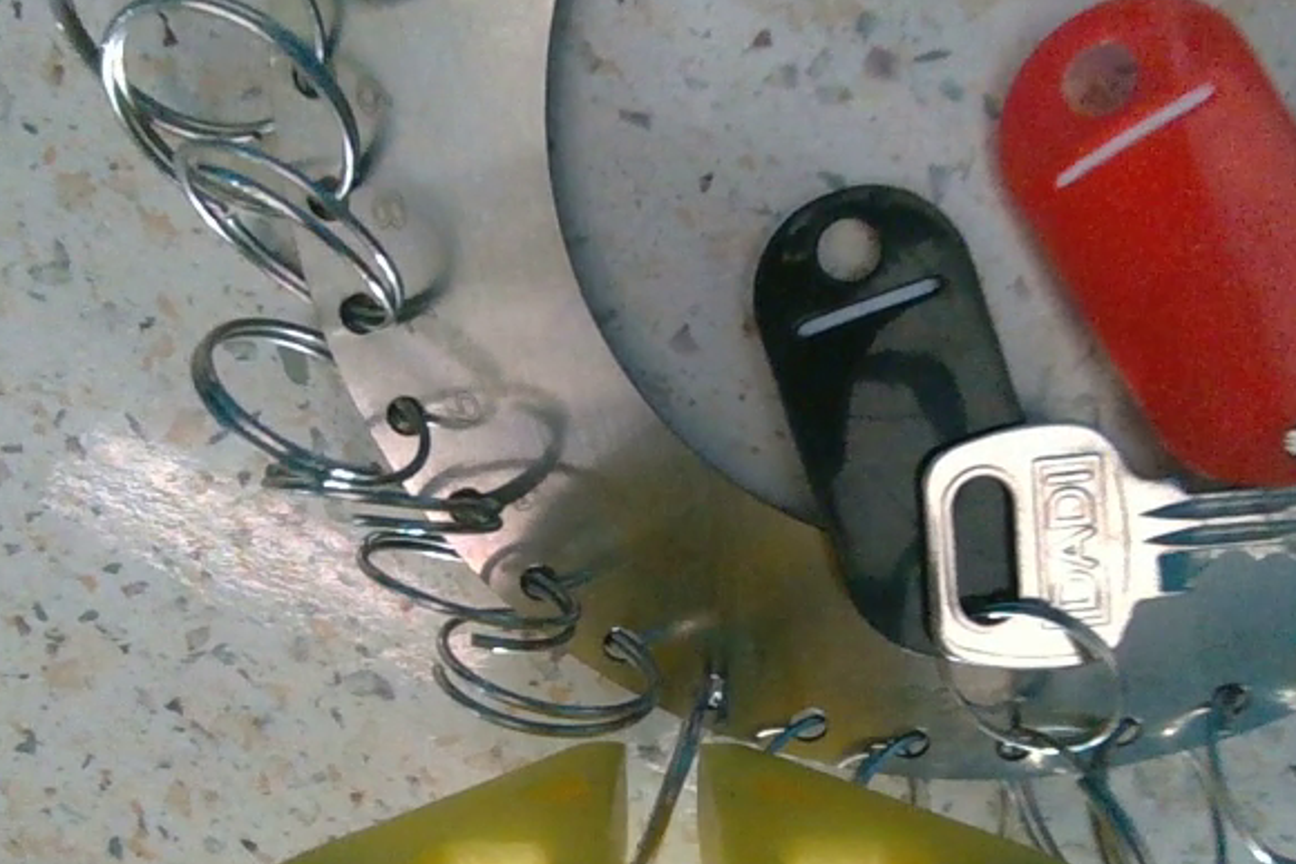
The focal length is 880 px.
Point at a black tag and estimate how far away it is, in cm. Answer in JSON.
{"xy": [885, 360], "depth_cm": 8.7}
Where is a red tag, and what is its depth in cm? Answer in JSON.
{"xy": [1169, 184], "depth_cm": 7.9}
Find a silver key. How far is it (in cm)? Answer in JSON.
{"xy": [1096, 530], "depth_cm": 8.7}
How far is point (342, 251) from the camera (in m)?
0.089
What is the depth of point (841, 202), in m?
0.086
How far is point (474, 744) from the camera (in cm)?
10.4
